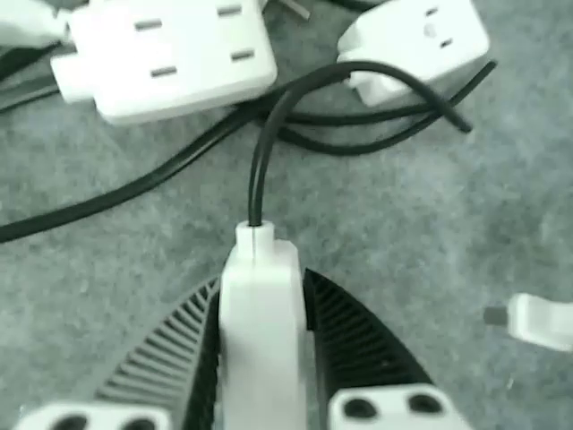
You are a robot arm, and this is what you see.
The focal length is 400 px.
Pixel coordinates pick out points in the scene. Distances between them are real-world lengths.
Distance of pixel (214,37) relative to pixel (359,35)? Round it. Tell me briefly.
~5 cm
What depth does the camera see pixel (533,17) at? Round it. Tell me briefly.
18 cm from the camera.
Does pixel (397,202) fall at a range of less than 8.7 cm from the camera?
No
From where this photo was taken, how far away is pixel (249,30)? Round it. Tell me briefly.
I'd estimate 11 cm.
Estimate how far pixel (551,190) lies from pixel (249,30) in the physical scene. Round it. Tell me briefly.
About 14 cm apart.
